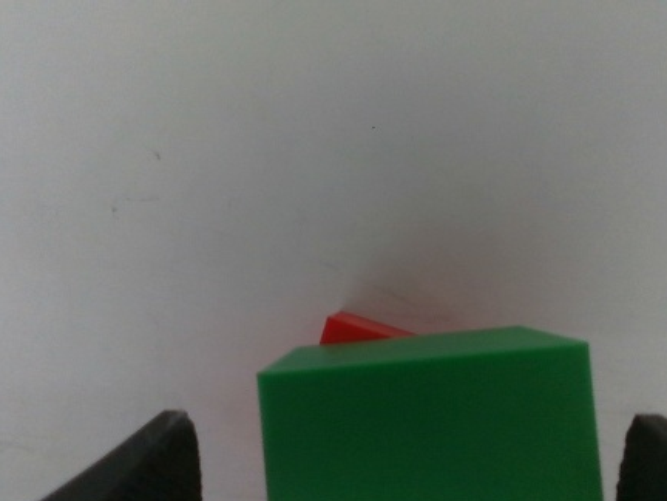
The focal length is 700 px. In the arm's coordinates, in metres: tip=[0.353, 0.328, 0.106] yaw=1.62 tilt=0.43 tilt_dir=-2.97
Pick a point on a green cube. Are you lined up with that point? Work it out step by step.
Green cube: at (433, 449)
Going straight down, the gripper lands at: (408, 464)
Offset right in the picture ≈ 0.003 m
Offset up in the picture ≈ 0.004 m
Picture right, in the arm's axes = (cos(yaw), sin(yaw)) = (cos(1.62), sin(1.62)) = (-0.049, 0.999)
Picture up, in the arm's axes = (-sin(yaw), cos(yaw)) = (-0.999, -0.049)
Move = offset right * picture right + offset up * picture up = 0.003 * (-0.049, 0.999) + 0.004 * (-0.999, -0.049) = (-0.004, 0.003) m
New position = tip + move = (0.353, 0.328) + (-0.004, 0.003) = (0.349, 0.331) m
Distance to move = sqrt((-0.004)^2 + 0.003^2) = 0.005 m
Lined up (within 0.02 m)? 0.005 < 0.02, so yes
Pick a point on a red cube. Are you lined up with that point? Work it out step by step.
Red cube: at (368, 328)
Going straight down, the gripper lands at: (408, 464)
Offset right in the picture ≈ -0.012 m
Offset up in the picture ≈ 0.023 m
Picture right, in the arm's axes = (cos(yaw), sin(yaw)) = (cos(1.62), sin(1.62)) = (-0.049, 0.999)
Picture up, in the arm's axes = (-sin(yaw), cos(yaw)) = (-0.999, -0.049)
Move = offset right * picture right + offset up * picture up = -0.012 * (-0.049, 0.999) + 0.023 * (-0.999, -0.049) = (-0.022, -0.013) m
New position = tip + move = (0.353, 0.328) + (-0.022, -0.013) = (0.331, 0.315) m
Distance to move = sqrt((-0.022)^2 + (-0.013)^2) = 0.026 m
Lined up (within 0.02 m)? 0.026 >= 0.02, so no
